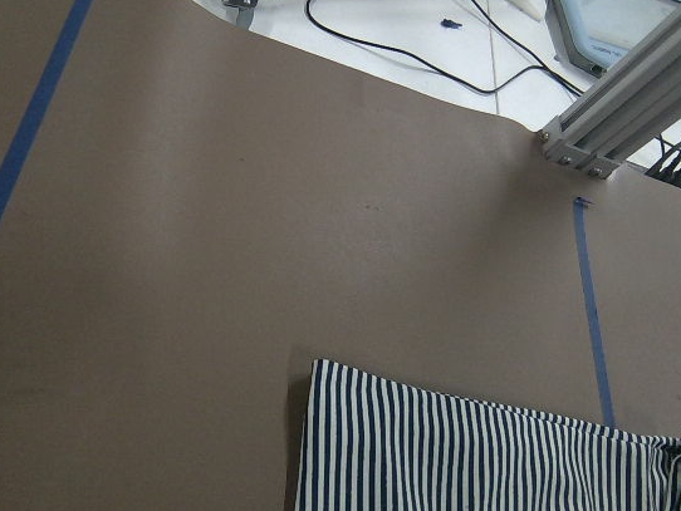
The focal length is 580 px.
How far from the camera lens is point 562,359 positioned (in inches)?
16.08

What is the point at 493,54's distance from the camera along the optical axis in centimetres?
71.7

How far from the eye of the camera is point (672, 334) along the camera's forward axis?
0.463m

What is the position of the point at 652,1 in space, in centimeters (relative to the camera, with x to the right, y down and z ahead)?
(48.2, -39.2, 89.3)

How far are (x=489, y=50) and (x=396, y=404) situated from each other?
1.733 ft

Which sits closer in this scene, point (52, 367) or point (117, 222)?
point (52, 367)

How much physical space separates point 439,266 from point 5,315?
0.259 m

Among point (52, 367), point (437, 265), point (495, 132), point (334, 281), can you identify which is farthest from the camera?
point (495, 132)

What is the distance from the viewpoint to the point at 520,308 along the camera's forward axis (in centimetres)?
41.4

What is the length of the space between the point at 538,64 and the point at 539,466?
1.811ft

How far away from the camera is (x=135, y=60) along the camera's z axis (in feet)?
1.247

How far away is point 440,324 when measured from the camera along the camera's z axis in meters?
0.382

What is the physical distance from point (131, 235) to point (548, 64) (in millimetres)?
620

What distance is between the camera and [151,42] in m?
0.392

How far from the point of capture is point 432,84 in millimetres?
650

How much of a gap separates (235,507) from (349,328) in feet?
0.391

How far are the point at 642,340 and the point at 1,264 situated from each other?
17.10 inches

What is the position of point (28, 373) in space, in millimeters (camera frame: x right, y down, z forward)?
(-148, 56, 279)

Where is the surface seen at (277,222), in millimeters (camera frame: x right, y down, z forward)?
(-40, -21, 368)

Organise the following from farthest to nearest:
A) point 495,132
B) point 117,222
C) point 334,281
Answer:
point 495,132
point 334,281
point 117,222

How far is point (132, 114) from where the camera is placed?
36.2 centimetres

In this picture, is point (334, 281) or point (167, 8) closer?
point (334, 281)

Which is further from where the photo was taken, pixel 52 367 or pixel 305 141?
pixel 305 141
